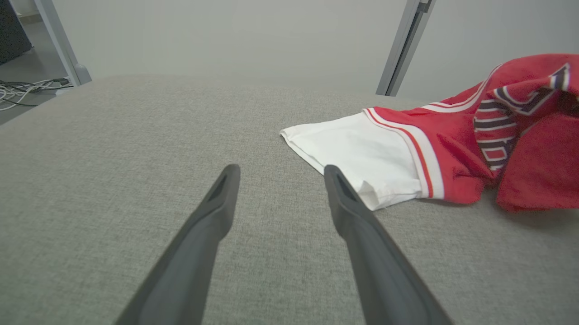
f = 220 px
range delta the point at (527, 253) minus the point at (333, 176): 0.058 m.
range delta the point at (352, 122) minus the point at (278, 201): 0.082 m.
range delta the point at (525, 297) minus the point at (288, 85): -0.544 m.
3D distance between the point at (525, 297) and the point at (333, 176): 0.159 m.
